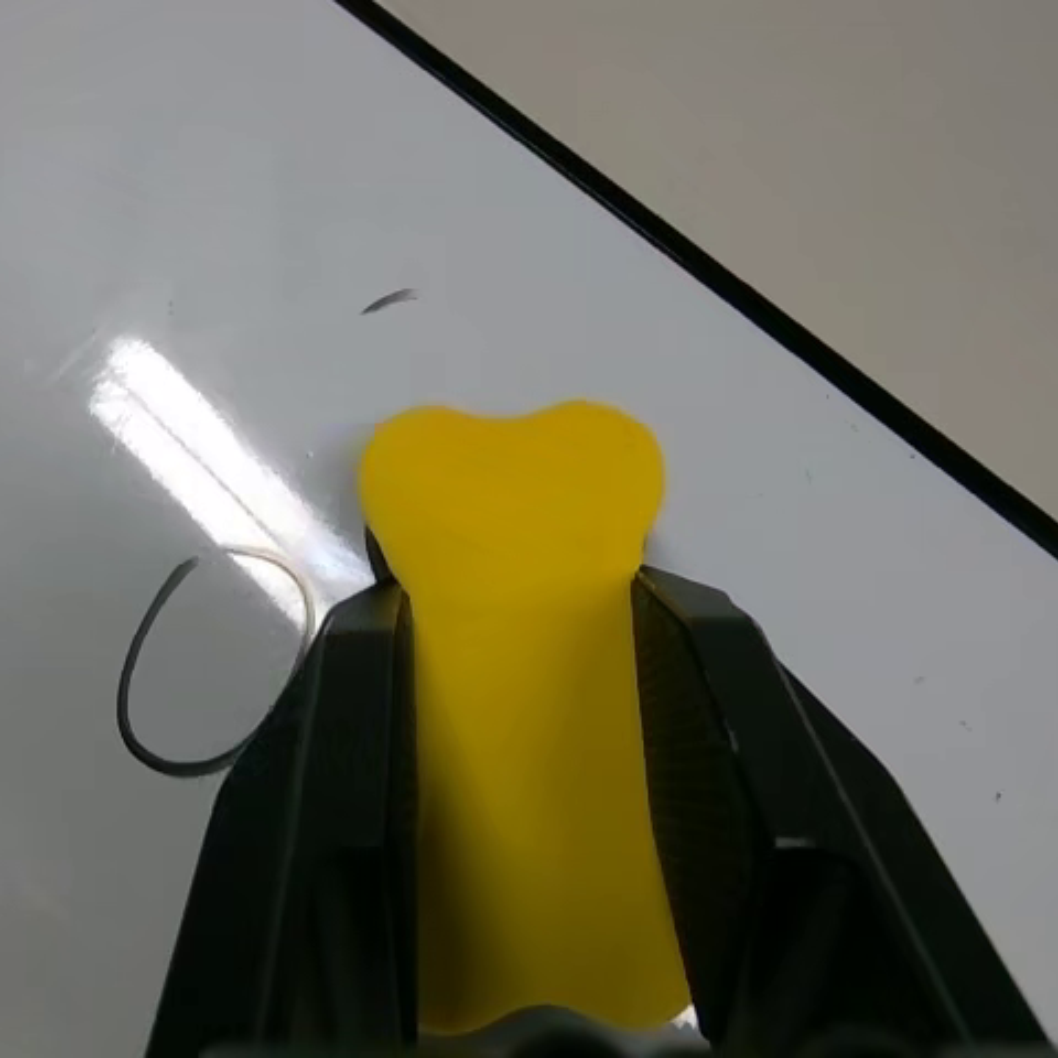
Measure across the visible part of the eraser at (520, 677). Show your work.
Physical span ≈ 6.2 cm
Edges: (508, 417), (535, 1001)
Span in pixels = √((535 − 508)² + (1001 − 417)²) = 585 px
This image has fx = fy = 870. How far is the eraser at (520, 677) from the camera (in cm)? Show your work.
Distance = focal length × physical span ÷ span in pixels = 870 × 6.2 ÷ 585 = 9.2 cm
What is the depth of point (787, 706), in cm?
7.0
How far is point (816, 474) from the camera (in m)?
0.12
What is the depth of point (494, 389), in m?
0.13
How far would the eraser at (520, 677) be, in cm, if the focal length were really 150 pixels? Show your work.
Distance = focal length × physical span ÷ span in pixels = 150 × 6.2 ÷ 585 = 1.6 cm
